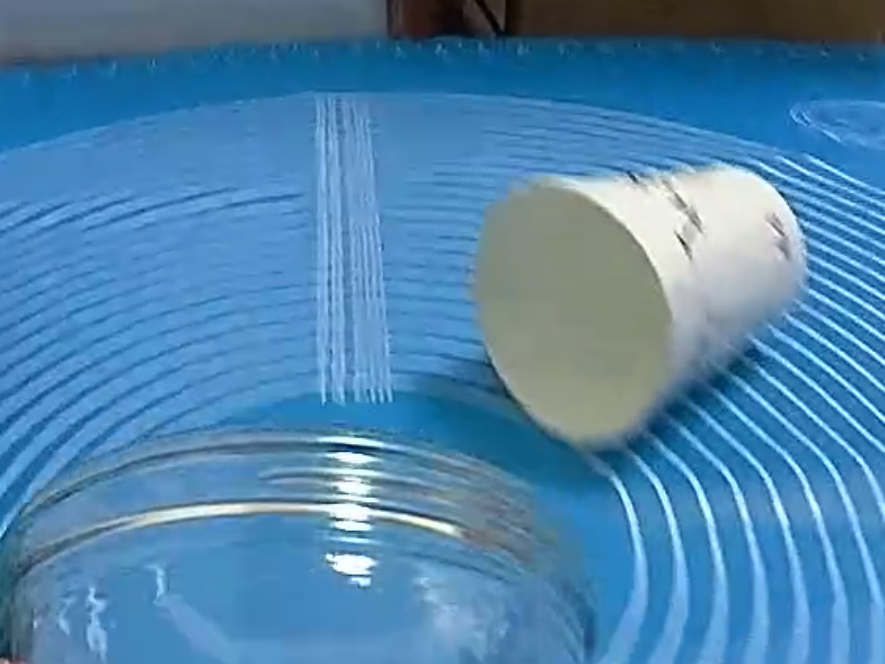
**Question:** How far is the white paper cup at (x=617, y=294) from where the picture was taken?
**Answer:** It's roughly 27.9 centimeters from the lens.

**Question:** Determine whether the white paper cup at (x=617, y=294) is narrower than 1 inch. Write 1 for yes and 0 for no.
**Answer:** 0

